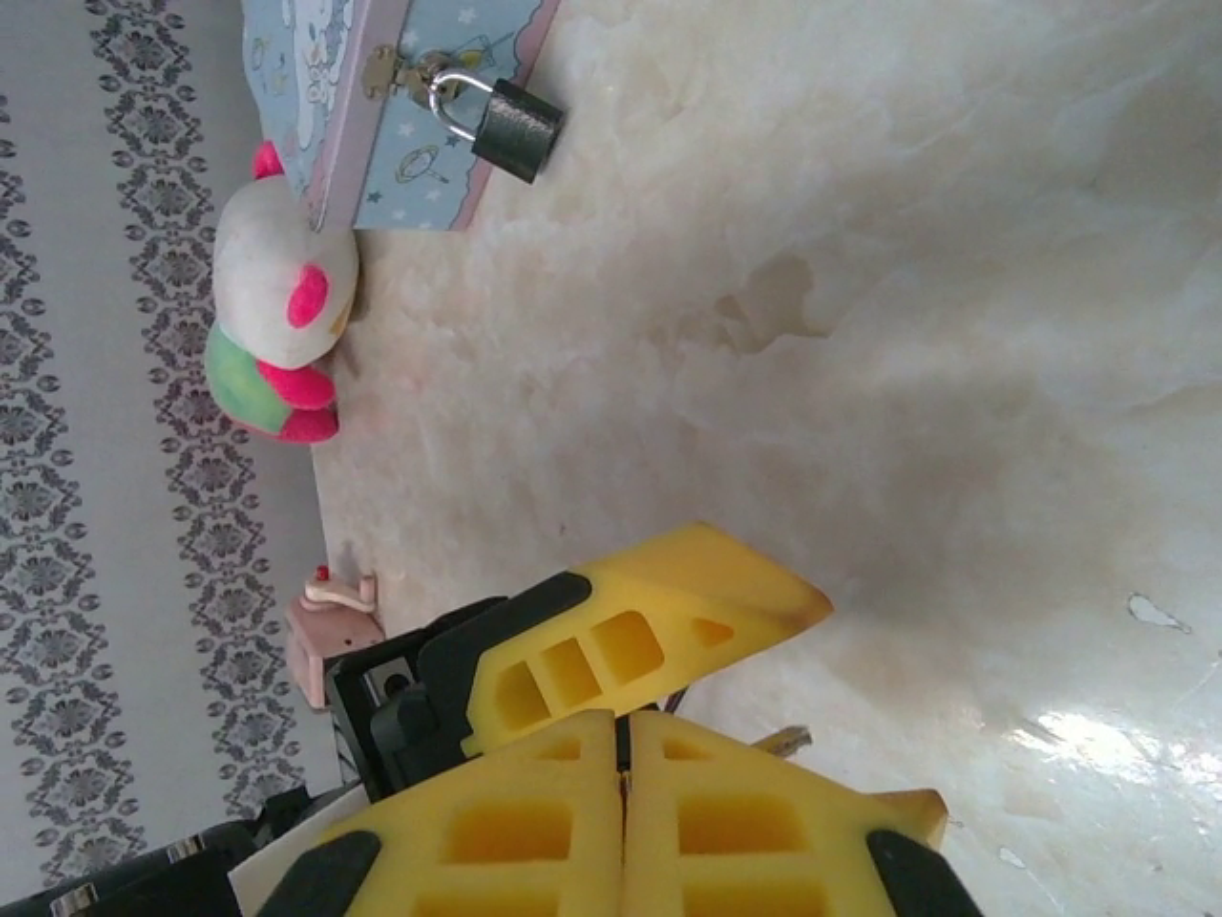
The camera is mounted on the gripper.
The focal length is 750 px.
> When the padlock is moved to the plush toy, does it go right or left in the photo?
left
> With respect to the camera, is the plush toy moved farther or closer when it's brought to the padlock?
closer
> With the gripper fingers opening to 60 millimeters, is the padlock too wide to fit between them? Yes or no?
no
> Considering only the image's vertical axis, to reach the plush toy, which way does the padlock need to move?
down
